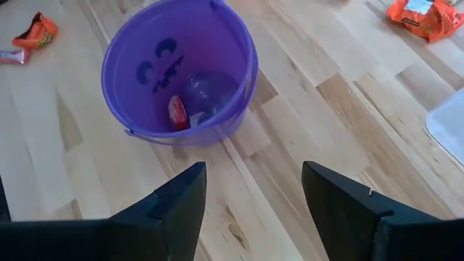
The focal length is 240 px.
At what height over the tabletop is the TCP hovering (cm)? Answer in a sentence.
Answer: The drop is 18.5 centimetres.
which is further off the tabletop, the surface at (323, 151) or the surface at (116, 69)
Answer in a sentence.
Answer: It's the surface at (116, 69).
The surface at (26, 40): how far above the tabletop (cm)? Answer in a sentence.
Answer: It's 1.9 centimetres up.
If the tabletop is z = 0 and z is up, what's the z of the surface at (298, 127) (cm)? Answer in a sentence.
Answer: Its height is 0.0 centimetres.
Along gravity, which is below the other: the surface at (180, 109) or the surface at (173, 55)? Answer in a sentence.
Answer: The surface at (180, 109) is lower.
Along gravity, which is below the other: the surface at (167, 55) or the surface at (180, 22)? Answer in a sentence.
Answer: The surface at (167, 55) is lower.
